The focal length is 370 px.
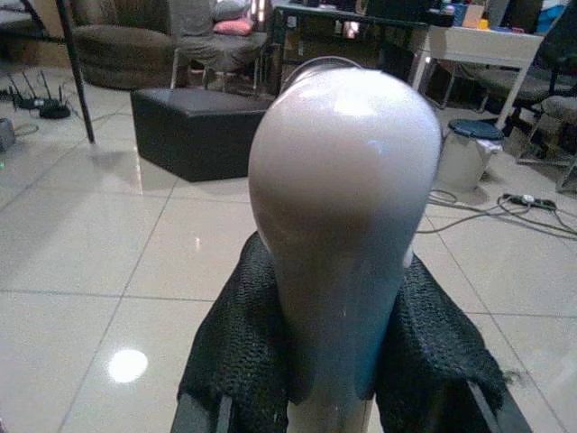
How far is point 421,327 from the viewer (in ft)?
0.20

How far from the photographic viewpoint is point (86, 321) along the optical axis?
899 mm

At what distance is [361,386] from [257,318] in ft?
0.09

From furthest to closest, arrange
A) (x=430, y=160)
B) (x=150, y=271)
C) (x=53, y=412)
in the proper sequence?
(x=150, y=271), (x=53, y=412), (x=430, y=160)

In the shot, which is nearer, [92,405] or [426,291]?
[426,291]

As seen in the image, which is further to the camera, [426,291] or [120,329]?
[120,329]

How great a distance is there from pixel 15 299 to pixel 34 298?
4.2cm

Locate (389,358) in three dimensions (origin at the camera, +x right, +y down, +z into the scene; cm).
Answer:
(1.8, 2.5, 6.6)

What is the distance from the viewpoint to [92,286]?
99.2 cm

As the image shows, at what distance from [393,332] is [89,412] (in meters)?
0.87

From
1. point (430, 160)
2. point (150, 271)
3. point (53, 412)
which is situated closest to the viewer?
point (430, 160)

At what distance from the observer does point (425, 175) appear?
2.36 inches

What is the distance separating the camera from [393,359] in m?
0.07

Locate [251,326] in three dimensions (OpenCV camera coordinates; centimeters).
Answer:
(-0.6, 1.8, 6.0)

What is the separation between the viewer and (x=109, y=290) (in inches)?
38.68

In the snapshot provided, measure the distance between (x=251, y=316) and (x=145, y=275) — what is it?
1072mm

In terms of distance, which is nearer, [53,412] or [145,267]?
[53,412]

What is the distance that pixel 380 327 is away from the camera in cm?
6.1

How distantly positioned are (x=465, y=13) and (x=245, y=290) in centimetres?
186.3

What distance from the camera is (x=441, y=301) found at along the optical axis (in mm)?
64

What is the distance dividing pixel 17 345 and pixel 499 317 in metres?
1.24

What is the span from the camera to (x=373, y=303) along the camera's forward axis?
2.23 inches

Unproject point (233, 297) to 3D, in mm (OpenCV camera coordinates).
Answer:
(-10, 14, 65)
